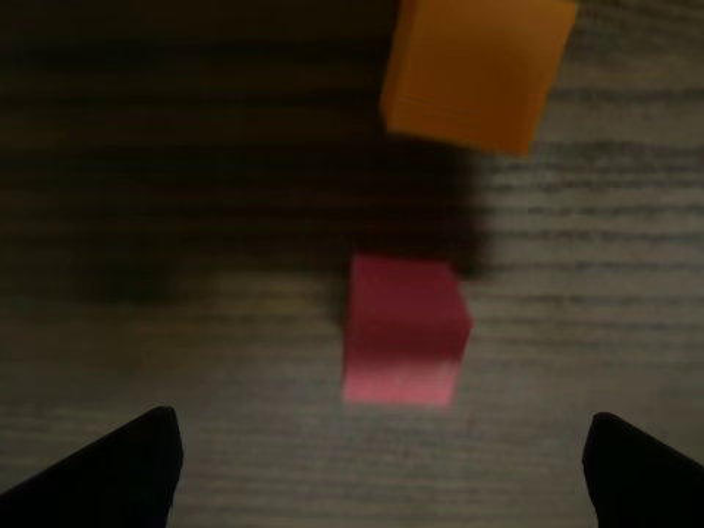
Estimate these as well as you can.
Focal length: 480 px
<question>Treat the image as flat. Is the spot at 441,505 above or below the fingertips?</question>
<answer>below</answer>
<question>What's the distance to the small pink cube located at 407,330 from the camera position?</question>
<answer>approximately 3.9 inches</answer>
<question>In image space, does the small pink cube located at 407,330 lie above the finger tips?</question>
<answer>yes</answer>
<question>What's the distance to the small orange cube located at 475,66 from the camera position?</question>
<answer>approximately 3.1 inches</answer>
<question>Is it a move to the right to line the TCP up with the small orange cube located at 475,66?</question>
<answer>yes</answer>
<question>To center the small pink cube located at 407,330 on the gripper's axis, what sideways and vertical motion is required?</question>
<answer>right: 0.2 inches / up: 0.7 inches</answer>
